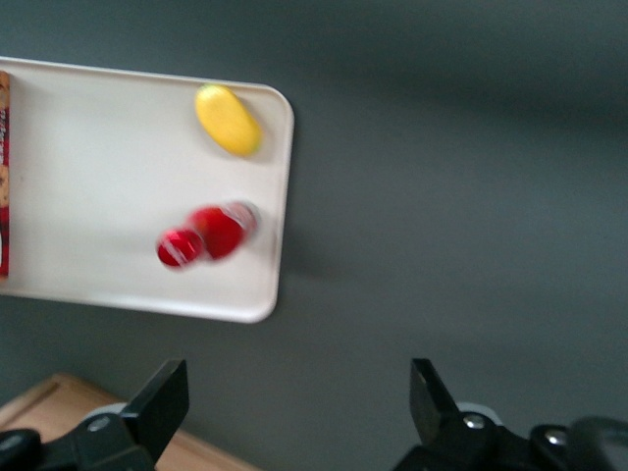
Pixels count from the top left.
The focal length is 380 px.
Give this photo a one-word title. Tray
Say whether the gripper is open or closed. It's open
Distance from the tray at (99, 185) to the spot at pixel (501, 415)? 22.4 inches
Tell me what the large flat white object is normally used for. It's normally used for carrying or serving food and drinks.
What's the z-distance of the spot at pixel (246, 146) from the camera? 15.6 inches
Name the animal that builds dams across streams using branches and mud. The beaver
